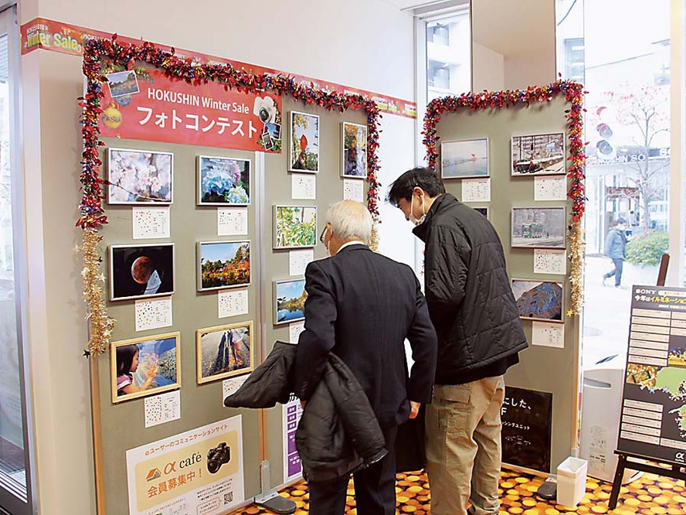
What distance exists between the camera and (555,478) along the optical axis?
353 cm

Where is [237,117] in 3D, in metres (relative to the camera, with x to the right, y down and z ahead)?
(-0.51, -0.68, 3.09)

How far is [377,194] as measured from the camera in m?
3.82

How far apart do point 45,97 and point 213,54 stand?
981 millimetres

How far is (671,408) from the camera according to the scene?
3107 mm

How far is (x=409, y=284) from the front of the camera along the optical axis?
2.45 m

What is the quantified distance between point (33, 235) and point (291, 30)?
1964 millimetres

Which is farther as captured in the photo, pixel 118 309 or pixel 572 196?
pixel 572 196

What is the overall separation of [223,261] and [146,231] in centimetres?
43

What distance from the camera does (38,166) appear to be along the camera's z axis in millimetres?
2651

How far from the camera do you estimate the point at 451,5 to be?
4583 mm

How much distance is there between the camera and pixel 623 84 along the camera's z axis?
3951 millimetres

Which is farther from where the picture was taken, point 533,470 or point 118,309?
point 533,470

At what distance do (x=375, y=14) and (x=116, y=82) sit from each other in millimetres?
2431

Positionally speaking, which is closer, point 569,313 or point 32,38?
point 32,38

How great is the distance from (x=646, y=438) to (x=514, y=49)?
7.59ft

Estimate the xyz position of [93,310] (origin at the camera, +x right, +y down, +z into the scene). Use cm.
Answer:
(-101, 21, 258)

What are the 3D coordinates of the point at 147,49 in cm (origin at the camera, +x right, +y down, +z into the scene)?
(-82, -88, 268)

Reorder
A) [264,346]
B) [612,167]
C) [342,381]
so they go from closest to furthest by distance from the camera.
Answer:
[342,381], [264,346], [612,167]

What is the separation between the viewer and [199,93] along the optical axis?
291cm

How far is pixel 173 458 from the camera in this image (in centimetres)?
291

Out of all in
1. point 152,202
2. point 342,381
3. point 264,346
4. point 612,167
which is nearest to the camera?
point 342,381

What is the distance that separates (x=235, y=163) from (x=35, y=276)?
102 centimetres
